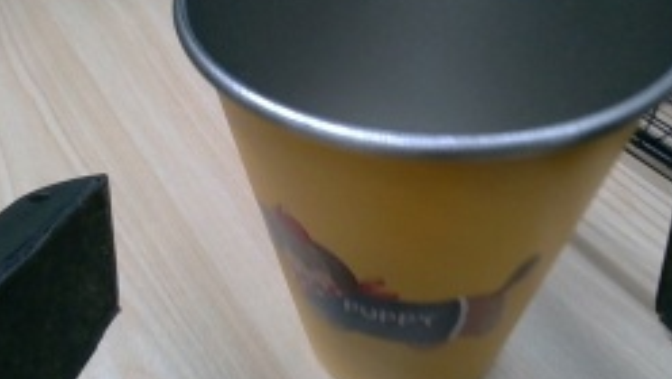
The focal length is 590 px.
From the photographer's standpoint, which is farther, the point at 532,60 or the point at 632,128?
the point at 532,60

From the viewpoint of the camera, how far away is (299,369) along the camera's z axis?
0.170 metres

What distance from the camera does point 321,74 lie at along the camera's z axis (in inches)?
5.87

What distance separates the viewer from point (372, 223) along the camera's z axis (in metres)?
0.088

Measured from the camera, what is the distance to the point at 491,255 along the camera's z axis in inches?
3.78

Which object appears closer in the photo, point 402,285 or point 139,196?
point 402,285

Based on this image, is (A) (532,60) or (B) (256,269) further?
(B) (256,269)

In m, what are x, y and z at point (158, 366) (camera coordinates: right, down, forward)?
(-0.051, 0.051, 0.172)

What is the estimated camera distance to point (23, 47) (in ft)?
0.912

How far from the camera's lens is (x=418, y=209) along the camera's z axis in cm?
8.3

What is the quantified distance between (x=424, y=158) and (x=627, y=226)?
156 mm

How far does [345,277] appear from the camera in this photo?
107 mm

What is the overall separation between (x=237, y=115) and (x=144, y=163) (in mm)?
150

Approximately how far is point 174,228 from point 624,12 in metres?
0.153

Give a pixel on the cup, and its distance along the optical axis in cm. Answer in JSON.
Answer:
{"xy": [432, 166], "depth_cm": 7.5}

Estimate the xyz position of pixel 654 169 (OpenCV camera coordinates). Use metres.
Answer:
(0.115, -0.008, 0.214)

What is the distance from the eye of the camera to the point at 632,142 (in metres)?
0.217

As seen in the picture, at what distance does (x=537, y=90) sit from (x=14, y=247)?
0.114 metres
